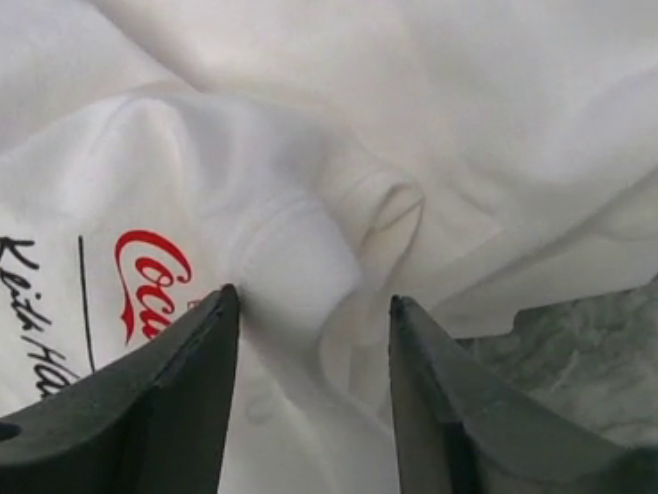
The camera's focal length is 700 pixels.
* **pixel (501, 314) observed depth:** 23.8 cm.
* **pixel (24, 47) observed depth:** 17.0 cm.
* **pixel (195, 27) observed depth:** 19.9 cm.
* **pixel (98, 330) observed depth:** 16.2 cm.
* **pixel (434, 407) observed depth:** 8.8 cm.
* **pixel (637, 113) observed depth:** 16.3 cm.
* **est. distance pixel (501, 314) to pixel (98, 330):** 13.5 cm.
